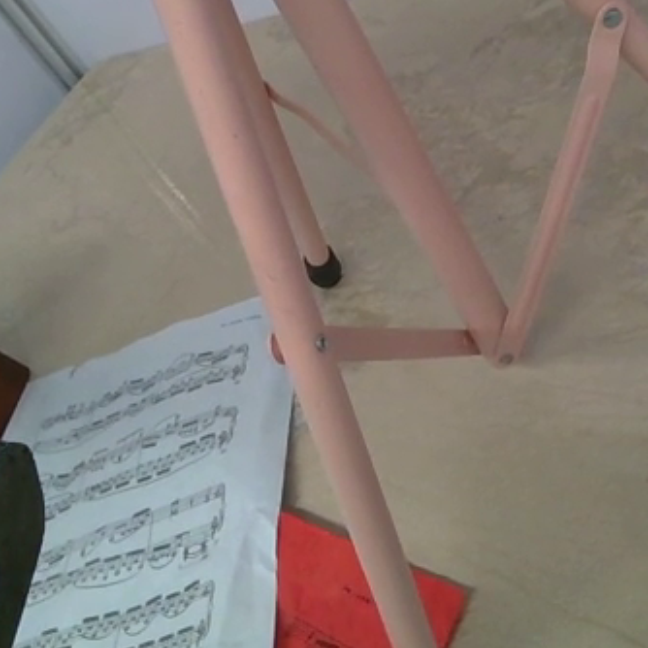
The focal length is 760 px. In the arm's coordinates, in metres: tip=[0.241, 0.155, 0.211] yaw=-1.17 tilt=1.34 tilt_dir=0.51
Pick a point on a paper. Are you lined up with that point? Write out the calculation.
Paper: pixel (158, 437)
Where the gripper would land, going straight down: below the image
Gap right in the image ≈ -0.215 m
Gap up in the image ≈ 0.185 m
Image right, in the arm's axes = (cos(yaw), sin(yaw)) = (cos(-1.17), sin(-1.17)) = (0.390, -0.921)
Image up, in the arm's axes = (-sin(yaw), cos(yaw)) = (0.921, 0.390)
Move = gap right × image right + gap up × image up = -0.215 × (0.390, -0.921) + 0.185 × (0.921, 0.390) = (0.087, 0.270) m
Target = tip + move = (0.241, 0.155) + (0.087, 0.270) = (0.328, 0.425) m
Distance to move = √(0.087² + 0.270²) = 0.284 m
Lined up (within 0.02 m)? 0.284 ≥ 0.02, so no
